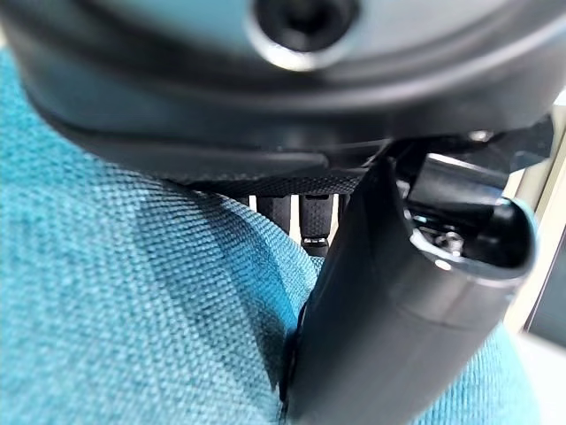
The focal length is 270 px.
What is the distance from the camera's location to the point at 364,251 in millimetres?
74

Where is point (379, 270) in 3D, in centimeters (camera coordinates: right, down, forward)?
(2.2, 1.3, 7.1)

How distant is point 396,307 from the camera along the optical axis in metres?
0.073

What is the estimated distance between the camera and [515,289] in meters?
0.070

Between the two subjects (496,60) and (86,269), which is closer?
(496,60)

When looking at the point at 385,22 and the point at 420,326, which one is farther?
the point at 420,326

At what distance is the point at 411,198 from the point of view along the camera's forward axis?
0.229 ft

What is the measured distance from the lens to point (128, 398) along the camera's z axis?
0.073 m

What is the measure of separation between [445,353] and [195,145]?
9.4 centimetres

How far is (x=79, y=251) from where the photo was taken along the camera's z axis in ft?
0.256

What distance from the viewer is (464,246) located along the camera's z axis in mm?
73

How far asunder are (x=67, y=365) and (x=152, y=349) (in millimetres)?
22

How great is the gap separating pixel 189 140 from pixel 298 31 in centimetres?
3.4

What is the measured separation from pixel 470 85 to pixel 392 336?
67 mm

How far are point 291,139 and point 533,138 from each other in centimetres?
6.0

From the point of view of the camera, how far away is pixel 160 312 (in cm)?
8.4

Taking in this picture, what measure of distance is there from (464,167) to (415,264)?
0.086ft

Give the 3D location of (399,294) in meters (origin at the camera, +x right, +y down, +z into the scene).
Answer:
(0.027, 0.019, 0.071)

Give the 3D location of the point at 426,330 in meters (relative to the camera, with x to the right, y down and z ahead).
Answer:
(0.037, 0.031, 0.076)

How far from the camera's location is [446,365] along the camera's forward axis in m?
0.085
